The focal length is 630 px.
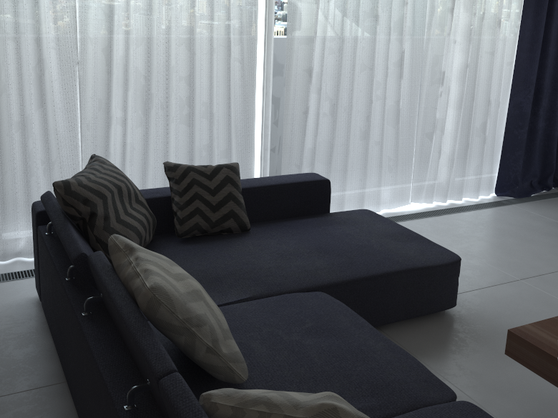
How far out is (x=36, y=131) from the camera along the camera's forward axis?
345 cm

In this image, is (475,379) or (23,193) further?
(23,193)

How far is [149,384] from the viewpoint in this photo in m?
1.67

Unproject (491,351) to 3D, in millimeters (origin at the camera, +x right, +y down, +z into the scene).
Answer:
(939, 627, 2901)

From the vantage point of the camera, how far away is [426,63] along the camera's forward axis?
4.49 metres

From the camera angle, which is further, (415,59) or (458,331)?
(415,59)

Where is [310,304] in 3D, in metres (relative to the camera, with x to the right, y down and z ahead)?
(0.13, 0.38, 2.58)

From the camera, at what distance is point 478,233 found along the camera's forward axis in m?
4.37

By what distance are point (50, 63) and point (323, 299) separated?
200 centimetres

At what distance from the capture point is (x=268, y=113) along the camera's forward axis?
13.7ft

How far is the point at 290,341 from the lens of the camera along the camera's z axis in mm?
2261

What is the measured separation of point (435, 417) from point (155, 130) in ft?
8.05

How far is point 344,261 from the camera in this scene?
2969 millimetres

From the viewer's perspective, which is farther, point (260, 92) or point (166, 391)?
point (260, 92)

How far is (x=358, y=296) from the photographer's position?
2879 millimetres

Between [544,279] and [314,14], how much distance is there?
6.80 feet

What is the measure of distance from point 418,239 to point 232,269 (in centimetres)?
110

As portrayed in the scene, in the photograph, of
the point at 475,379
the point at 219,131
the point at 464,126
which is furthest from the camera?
the point at 464,126

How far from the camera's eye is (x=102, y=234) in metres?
2.61

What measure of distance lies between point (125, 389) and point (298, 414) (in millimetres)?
575

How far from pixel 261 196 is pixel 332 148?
3.29 feet

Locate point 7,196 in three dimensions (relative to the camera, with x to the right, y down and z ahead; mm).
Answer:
(-1507, -66, 3463)

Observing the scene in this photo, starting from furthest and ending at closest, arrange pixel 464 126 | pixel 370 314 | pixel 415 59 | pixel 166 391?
pixel 464 126, pixel 415 59, pixel 370 314, pixel 166 391
